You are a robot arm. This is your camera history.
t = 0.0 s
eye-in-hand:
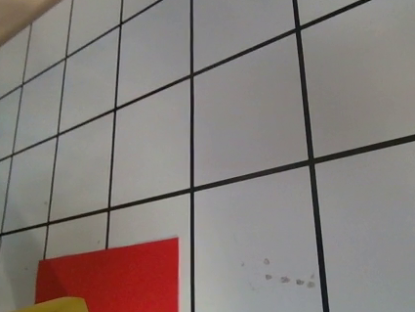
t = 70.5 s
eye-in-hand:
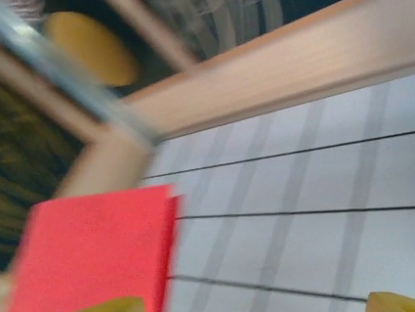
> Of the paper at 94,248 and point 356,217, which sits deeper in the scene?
Point 356,217.
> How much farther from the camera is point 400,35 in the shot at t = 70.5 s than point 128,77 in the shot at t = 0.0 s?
3.5 inches.
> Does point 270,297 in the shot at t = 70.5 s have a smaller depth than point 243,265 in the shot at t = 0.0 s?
No.
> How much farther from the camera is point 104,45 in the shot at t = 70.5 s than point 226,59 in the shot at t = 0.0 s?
17.4 inches.
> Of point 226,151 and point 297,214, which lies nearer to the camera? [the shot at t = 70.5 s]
Point 297,214.
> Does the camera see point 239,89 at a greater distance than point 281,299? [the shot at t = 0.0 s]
Yes.
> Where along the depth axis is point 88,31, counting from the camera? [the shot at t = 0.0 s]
Approximately 18.4 inches.
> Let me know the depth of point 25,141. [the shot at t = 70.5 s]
Approximately 30.7 inches.
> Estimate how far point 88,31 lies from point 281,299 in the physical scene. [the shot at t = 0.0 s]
Approximately 14.9 inches.
